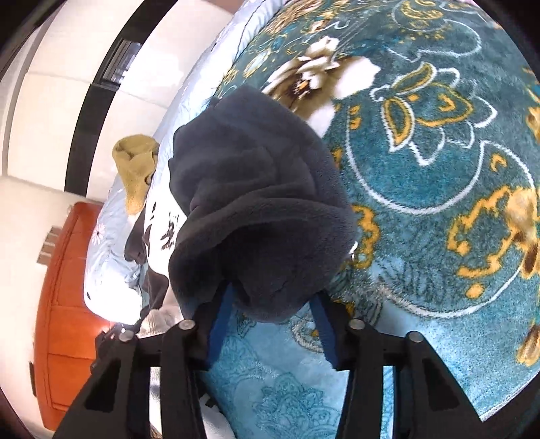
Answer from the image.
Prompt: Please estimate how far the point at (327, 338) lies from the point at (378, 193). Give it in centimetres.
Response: 7.7 centimetres

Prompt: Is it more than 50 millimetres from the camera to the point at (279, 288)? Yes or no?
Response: yes

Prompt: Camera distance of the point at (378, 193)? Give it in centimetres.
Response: 9.8 centimetres

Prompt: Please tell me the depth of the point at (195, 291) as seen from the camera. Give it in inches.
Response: 4.7 inches

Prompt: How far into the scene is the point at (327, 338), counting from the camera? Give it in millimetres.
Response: 76 millimetres

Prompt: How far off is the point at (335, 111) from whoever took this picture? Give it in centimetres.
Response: 12.7 centimetres

